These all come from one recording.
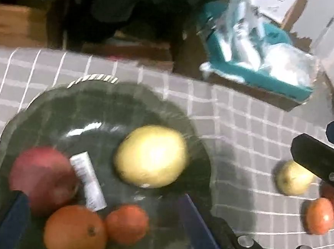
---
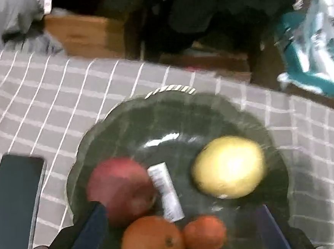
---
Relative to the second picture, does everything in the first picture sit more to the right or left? left
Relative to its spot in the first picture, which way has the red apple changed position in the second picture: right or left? right
